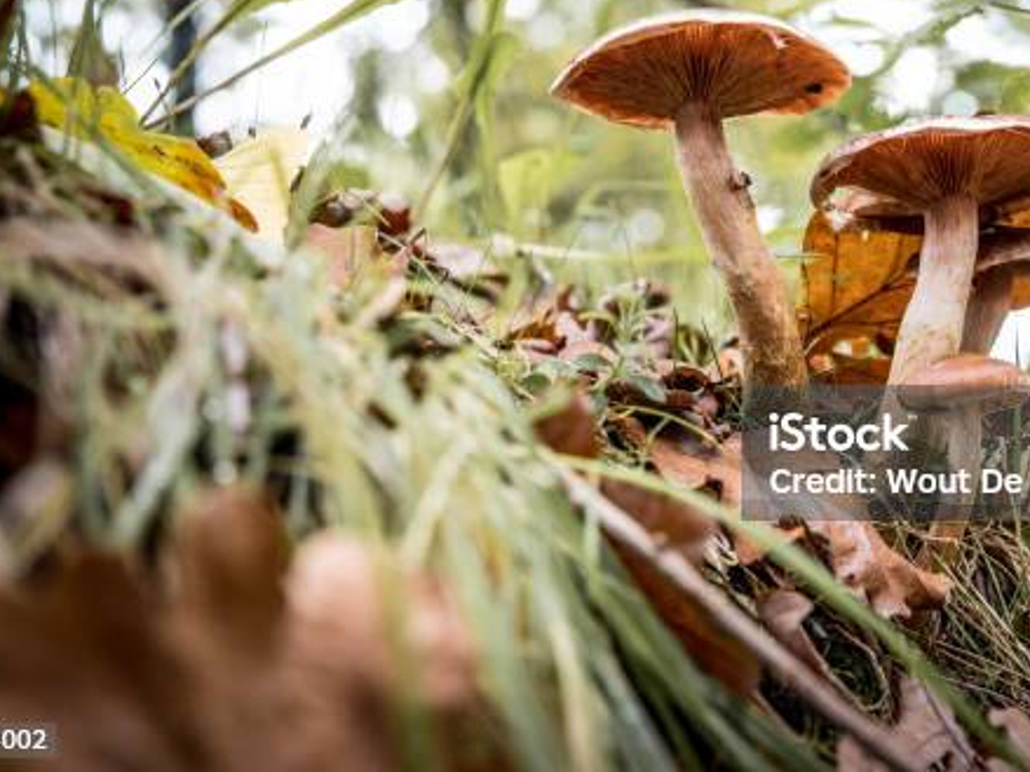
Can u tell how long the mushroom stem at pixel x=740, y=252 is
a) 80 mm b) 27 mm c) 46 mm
a
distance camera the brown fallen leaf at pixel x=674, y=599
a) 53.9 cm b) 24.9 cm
b
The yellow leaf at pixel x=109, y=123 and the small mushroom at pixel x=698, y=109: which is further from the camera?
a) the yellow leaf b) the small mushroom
b
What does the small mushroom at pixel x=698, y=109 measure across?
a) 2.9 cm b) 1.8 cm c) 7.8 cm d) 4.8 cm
c
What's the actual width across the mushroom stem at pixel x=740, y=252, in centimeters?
1.4 cm
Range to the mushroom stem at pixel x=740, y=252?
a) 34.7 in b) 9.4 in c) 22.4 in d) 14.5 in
d
